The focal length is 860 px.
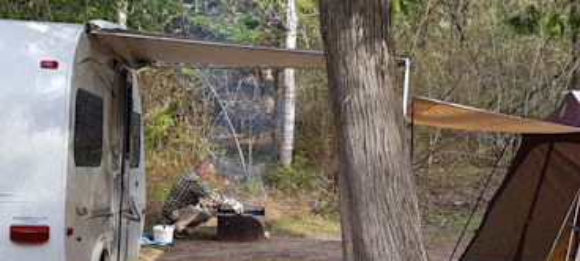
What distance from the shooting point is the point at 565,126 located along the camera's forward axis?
696 centimetres

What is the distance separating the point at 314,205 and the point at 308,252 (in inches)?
181

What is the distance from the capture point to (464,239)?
45.2 feet

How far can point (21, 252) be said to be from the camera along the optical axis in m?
5.90

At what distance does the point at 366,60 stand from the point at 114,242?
3.63 meters

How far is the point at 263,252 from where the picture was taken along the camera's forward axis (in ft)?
39.1

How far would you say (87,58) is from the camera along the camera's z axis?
662 cm

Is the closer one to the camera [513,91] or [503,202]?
[503,202]

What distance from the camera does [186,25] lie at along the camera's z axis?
24176 mm

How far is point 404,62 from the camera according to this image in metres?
6.11

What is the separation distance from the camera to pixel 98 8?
1086 centimetres

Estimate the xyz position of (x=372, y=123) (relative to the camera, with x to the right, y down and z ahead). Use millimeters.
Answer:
(475, -42, 4964)

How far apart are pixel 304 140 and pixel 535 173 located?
10.8 metres

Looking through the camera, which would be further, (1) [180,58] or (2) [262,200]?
(2) [262,200]

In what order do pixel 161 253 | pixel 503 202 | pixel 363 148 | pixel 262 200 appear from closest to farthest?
pixel 363 148, pixel 503 202, pixel 161 253, pixel 262 200

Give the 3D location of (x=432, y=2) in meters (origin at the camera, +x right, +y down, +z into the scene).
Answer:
(2.78, -2.51, 16.78)

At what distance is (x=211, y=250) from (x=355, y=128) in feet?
24.8

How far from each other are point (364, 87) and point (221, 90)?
637 inches

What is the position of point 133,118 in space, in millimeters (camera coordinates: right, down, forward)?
(-1472, -105, 8581)

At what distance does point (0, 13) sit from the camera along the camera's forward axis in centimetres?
997

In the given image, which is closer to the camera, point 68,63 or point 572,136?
point 68,63

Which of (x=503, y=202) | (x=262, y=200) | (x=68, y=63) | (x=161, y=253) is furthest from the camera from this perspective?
(x=262, y=200)

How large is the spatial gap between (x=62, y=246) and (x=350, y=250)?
2.01m
